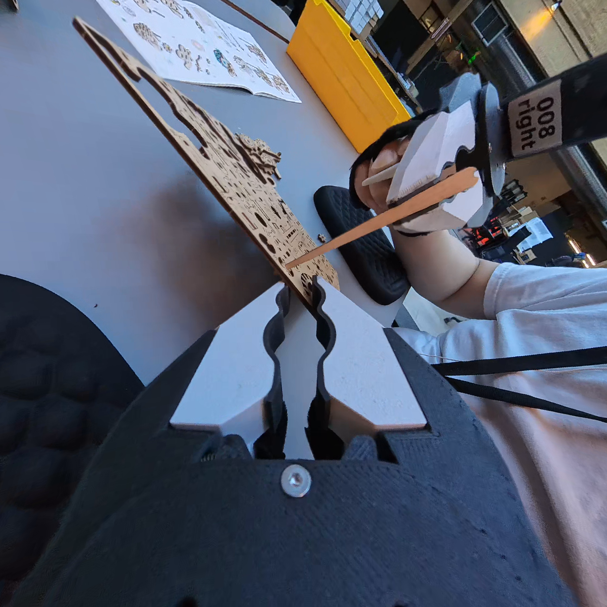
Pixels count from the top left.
How much farther from the viewer is the spot at column 532, row 18 than the wooden parts sheet at column 236, row 184 in mm?
The spot at column 532, row 18 is more remote from the camera than the wooden parts sheet at column 236, row 184 by 4585 mm.
How much farther from the viewer is the grey table at column 98, row 197 than the thin wooden stick at column 377, row 220 in mm?
The grey table at column 98, row 197 is more remote from the camera than the thin wooden stick at column 377, row 220 by 33 mm.
How much farther from the viewer is the spot at column 539, row 342 than the spot at column 55, row 80 in mm?
The spot at column 539, row 342 is more remote from the camera than the spot at column 55, row 80 by 108 mm.
How much farther from the viewer is the spot at column 152, row 28 than the spot at column 117, row 330 in mm?
The spot at column 152, row 28 is more remote from the camera than the spot at column 117, row 330 by 133 mm.
Is it the case that the spot at column 390, row 209 is closer to the camera than the spot at column 40, row 118? True or false?
True
